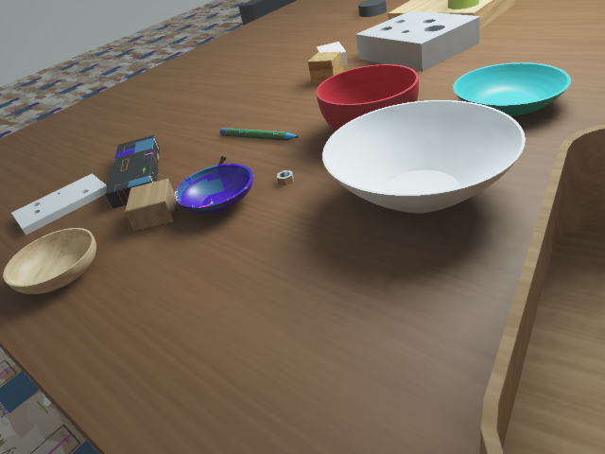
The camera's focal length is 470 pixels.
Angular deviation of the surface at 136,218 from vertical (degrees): 0
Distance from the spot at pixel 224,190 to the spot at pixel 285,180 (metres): 0.069
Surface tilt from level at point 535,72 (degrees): 54
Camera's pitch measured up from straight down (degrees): 54
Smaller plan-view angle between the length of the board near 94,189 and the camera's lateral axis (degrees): 41
